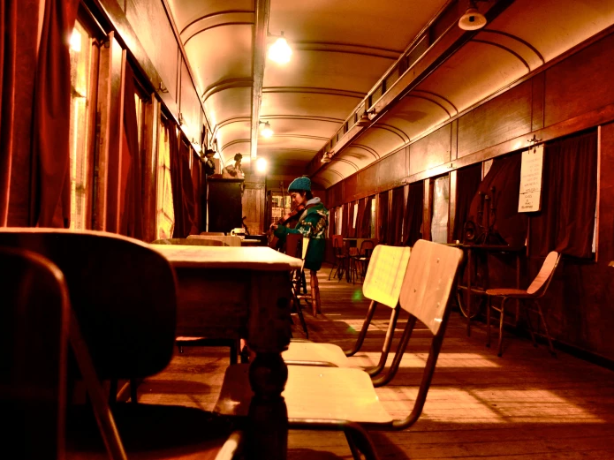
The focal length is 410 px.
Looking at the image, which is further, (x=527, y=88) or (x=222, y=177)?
(x=222, y=177)

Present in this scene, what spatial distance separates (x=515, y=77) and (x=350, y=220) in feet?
29.7

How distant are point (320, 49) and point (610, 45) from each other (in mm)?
3521

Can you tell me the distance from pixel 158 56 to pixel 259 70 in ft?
7.11

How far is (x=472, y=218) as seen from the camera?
571 centimetres

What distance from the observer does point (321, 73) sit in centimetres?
685

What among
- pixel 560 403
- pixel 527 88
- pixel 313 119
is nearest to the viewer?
pixel 560 403

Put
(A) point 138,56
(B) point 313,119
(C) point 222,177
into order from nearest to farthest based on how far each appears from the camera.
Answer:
(A) point 138,56, (C) point 222,177, (B) point 313,119

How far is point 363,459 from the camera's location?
1997mm

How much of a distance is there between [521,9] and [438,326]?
14.3 feet

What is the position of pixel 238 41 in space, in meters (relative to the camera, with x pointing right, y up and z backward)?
(-0.94, 2.58, -5.71)

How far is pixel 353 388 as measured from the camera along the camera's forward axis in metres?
1.42

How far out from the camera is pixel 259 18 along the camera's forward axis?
4.76m

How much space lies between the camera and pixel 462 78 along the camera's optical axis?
19.5 ft

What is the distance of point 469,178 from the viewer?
6.39m

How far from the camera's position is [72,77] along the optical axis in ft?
9.05

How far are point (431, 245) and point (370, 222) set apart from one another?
409 inches

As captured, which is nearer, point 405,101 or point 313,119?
point 405,101

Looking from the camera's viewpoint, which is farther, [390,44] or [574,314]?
[390,44]

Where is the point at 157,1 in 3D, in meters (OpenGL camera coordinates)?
(-1.46, 2.23, -4.07)

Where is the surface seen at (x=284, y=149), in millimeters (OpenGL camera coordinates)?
(-697, 2551, -13179)

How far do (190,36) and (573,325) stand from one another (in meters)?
5.54

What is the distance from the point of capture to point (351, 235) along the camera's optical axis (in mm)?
13795
